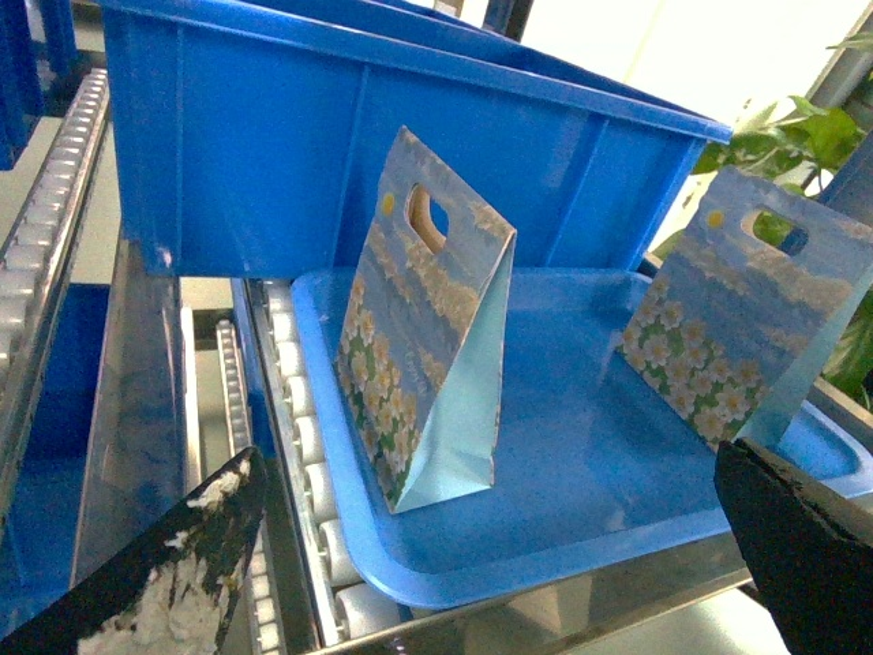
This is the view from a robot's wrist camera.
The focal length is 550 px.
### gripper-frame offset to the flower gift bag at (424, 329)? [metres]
The hand-frame displacement from the fingertips to the flower gift bag at (424, 329) is 0.019m left, 0.051m down and 0.140m forward.

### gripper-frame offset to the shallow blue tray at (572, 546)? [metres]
For the jaws to reach the shallow blue tray at (572, 546), they need to travel 0.046m right, 0.131m down and 0.087m forward.

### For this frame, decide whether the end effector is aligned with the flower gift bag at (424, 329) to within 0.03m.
no

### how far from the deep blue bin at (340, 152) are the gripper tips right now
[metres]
The deep blue bin at (340, 152) is located 0.306m from the end effector's fingertips.

